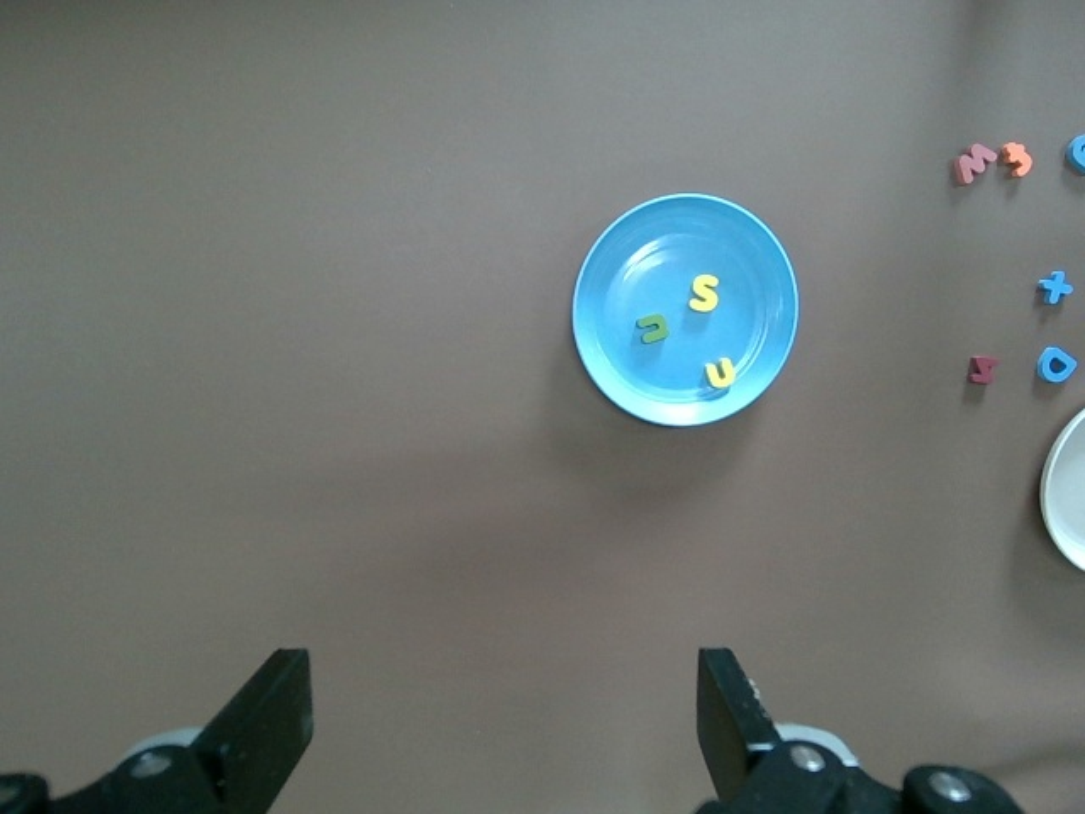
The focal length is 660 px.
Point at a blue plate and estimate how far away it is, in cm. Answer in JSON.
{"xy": [641, 270], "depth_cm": 57.1}
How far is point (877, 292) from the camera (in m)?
0.597
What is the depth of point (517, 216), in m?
0.562
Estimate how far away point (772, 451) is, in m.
0.614
